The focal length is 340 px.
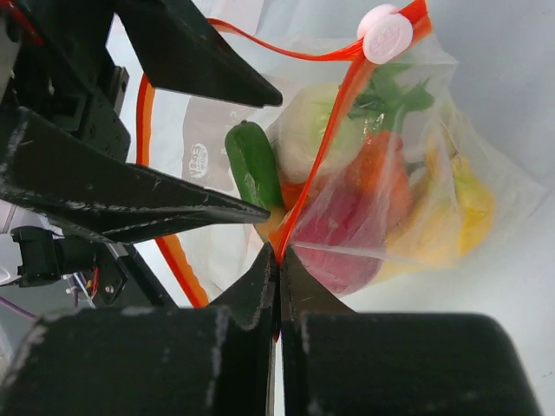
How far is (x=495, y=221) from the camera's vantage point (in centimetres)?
29.6

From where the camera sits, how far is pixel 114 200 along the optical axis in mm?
120

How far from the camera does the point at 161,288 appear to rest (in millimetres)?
532

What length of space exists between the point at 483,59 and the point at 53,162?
349 mm

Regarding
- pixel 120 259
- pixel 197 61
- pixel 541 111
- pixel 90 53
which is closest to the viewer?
pixel 90 53

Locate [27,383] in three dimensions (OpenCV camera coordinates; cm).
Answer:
(-2.2, 1.5, 2.8)

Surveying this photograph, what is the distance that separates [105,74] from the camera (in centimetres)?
15.6

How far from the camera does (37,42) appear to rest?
11.7 centimetres

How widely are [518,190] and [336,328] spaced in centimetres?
33.0

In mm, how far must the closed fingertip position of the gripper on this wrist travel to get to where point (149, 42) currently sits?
126

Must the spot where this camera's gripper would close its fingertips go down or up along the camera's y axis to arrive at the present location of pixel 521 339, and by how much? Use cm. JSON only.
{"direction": "down", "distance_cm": 9.6}

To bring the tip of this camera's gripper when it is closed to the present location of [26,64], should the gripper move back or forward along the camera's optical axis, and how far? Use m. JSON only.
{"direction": "back", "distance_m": 0.034}

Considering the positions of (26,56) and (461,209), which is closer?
(26,56)

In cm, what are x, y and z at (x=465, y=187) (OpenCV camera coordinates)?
(15.9, -2.1, 28.4)

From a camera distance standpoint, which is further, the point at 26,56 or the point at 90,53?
the point at 90,53

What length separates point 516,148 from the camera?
289 mm

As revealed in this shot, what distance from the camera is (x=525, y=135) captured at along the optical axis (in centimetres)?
28.6

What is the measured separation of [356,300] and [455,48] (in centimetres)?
27.1

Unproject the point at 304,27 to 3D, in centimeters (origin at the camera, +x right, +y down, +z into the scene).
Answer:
(2.8, -21.9, 39.1)

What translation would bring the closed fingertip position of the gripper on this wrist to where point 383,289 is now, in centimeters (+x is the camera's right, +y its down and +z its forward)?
(10.9, 6.5, 19.8)

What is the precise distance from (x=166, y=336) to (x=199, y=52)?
0.173m

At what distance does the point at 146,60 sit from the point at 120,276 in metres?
0.483

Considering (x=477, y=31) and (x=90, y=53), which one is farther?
(x=477, y=31)

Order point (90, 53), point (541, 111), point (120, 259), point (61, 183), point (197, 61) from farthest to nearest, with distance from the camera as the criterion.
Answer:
point (120, 259)
point (541, 111)
point (197, 61)
point (90, 53)
point (61, 183)

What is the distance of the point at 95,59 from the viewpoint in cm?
14.5

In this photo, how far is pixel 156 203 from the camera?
0.133m

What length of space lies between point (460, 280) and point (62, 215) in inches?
12.67
